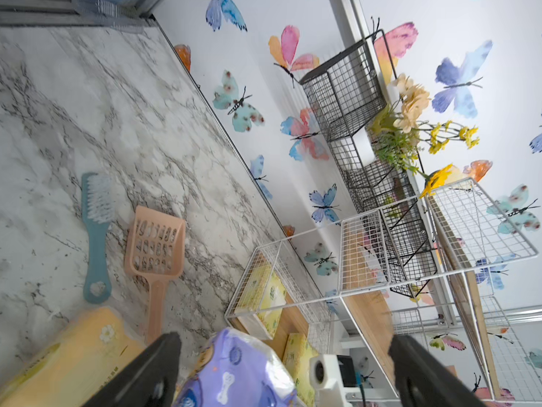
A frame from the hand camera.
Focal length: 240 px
please estimate depth for the peach scoop at (x=155, y=249)
1: 40 cm
2: 81 cm
1
How far would I have to move to get from the blue brush at (x=97, y=230) to the peach scoop at (x=155, y=249) in a straight line?
1: 8 cm
2: 12 cm
3: 18 cm
1
How much distance separates the camera from the blue brush at (x=97, y=230)?
1: 8 cm
2: 13 cm
3: 21 cm
4: 34 cm
4
Looking at this photo, what's the depth of the peach pack at (x=64, y=366)?
1: 24 cm
2: 14 cm
1
